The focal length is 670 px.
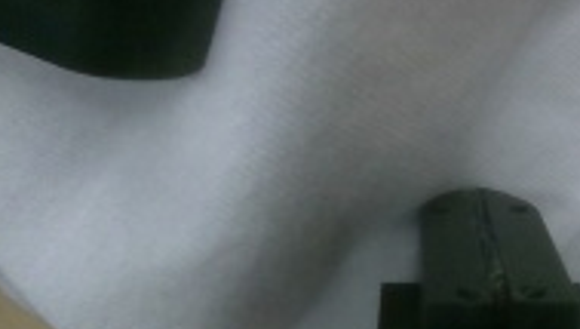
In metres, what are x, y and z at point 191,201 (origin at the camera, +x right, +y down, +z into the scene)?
(-0.011, 0.005, 0.083)

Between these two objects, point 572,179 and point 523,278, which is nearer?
point 523,278

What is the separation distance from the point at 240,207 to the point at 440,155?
2.7 cm

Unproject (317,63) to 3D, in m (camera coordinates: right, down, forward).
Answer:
(0.004, -0.012, 0.080)

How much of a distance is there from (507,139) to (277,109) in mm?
34

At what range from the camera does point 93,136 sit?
0.083 meters

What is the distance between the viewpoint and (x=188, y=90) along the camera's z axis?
80mm

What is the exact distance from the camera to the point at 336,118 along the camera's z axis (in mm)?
86

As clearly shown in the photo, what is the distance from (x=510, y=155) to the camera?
9.2 cm

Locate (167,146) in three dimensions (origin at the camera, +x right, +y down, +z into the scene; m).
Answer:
(-0.014, -0.002, 0.082)

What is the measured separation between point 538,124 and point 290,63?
0.037 m

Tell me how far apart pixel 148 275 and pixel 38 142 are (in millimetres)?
20

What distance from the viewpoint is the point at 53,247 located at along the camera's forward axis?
0.086 metres

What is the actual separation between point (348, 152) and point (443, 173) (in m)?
0.013

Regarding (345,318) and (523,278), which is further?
(345,318)

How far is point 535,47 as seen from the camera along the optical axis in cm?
8.6

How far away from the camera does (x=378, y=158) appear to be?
94 mm

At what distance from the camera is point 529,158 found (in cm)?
9.2

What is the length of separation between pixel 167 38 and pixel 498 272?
0.044m

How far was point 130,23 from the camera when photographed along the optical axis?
0.065 meters
